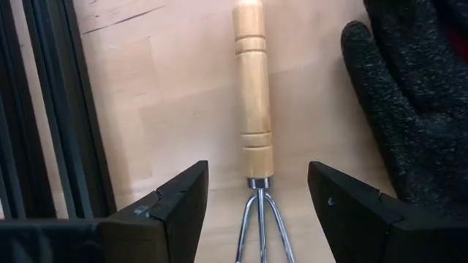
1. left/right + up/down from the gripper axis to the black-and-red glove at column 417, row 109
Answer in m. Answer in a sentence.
The alignment correction needed for the black-and-red glove at column 417, row 109 in the end effector's frame is 0.077 m right and 0.028 m up.
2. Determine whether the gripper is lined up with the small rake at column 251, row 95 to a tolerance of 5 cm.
yes
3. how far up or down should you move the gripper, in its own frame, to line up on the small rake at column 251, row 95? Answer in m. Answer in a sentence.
In the gripper frame, the vertical correction needed to align with the small rake at column 251, row 95 is 0.031 m up.
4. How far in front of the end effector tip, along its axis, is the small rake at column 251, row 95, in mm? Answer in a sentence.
The gripper's remaining advance to be level with the small rake at column 251, row 95 is 28 mm.
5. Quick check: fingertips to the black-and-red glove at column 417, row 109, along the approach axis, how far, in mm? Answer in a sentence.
The fingertips would draw even with the black-and-red glove at column 417, row 109 after a forward move of 13 mm.
